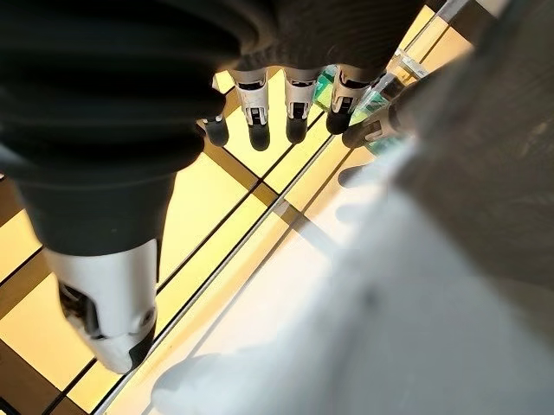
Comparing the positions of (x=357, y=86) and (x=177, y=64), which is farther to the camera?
(x=357, y=86)

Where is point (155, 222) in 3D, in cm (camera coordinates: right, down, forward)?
(-2.5, 0.0, 6.2)

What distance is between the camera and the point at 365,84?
0.406 ft

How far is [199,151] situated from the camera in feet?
0.205

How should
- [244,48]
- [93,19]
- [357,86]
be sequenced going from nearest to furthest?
[93,19] < [244,48] < [357,86]

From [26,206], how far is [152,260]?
0.027 metres

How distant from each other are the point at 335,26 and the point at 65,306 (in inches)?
3.88

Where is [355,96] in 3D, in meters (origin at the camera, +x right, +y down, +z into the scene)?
(0.046, -0.063, 0.137)

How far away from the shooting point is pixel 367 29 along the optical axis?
0.241 feet

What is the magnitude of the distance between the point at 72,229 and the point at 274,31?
0.063m

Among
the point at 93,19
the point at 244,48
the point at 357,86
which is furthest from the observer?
the point at 357,86

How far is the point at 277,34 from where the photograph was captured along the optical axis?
6.8cm

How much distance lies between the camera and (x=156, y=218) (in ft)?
0.203

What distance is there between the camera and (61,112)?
0.140 ft

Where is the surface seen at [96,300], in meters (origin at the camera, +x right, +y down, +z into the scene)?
(-0.040, 0.019, 0.065)

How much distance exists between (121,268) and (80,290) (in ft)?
0.035

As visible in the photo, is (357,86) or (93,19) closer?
(93,19)

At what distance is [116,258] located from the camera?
0.061m

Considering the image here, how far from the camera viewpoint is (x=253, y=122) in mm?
172

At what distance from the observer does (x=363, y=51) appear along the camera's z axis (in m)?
0.083

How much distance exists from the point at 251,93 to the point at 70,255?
12.1cm
